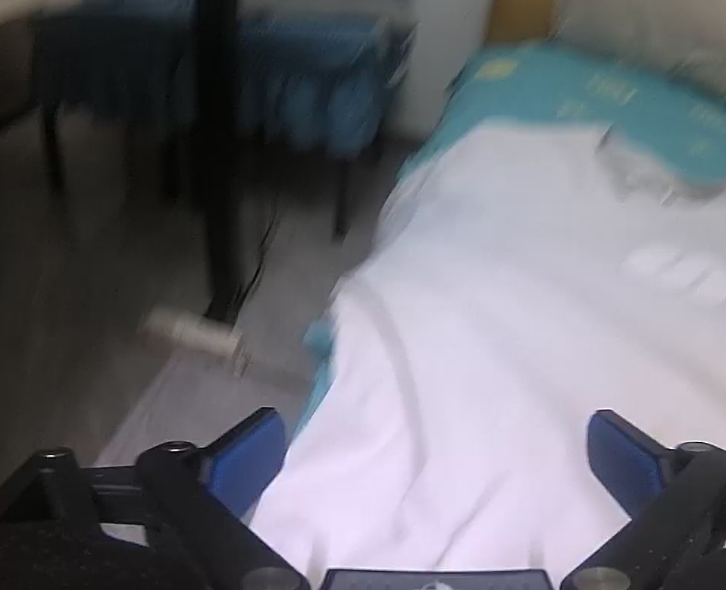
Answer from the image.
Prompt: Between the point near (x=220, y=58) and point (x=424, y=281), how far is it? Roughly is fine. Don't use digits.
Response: Forty-nine centimetres

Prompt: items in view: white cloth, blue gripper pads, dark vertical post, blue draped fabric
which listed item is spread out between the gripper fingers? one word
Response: Cloth

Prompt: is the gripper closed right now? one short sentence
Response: No, the fingers are open.

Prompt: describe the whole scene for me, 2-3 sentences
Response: A white cloth is spread over a teal surface with some yellow markings, seen between two gripper fingers with blue pads. In the background on the left there is blue fabric over something with dark legs, plus a dark vertical post. The image is blurry and the floor looks greyish.

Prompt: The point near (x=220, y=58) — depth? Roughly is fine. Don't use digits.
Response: Seventy-two centimetres

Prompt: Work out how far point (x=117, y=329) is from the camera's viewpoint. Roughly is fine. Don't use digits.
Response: Ninety-five centimetres

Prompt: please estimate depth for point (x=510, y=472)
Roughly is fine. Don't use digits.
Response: Thirty centimetres

